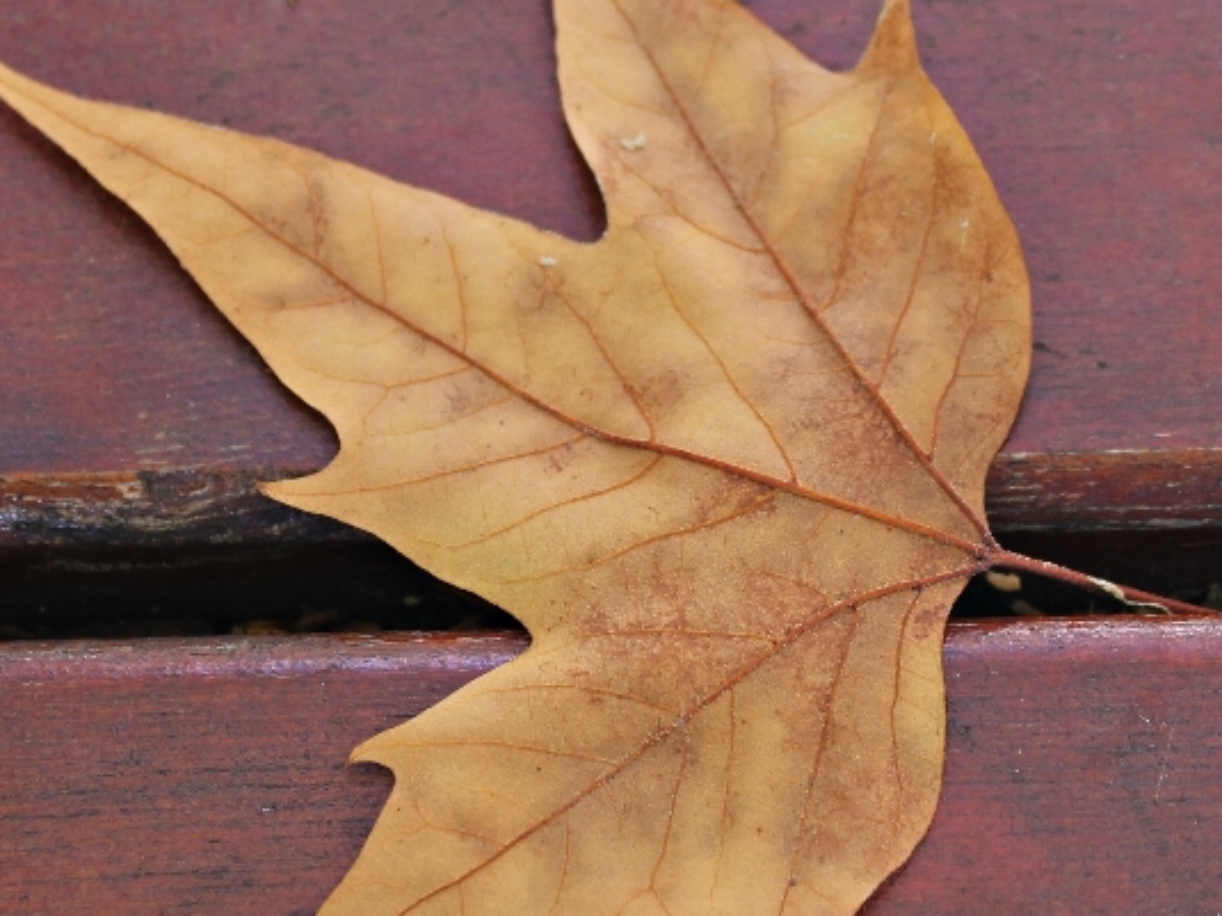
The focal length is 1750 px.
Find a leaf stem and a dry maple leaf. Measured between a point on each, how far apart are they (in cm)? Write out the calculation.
Leaf stem: at (1095, 585), depth ~ 18.8 cm
Dry maple leaf: at (633, 483), depth ~ 18.4 cm
Difference in the image plane ~ 5.1 cm
Depth difference = 18.8 - 18.4 = 0.4 cm
Straight-line distance = sqrt(difference in the image plane**2 + depth difference**2) = sqrt(5.1**2 + 0.4**2) = 5.1 cm
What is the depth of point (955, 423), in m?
0.188
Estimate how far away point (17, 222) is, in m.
0.205
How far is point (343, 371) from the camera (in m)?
0.186
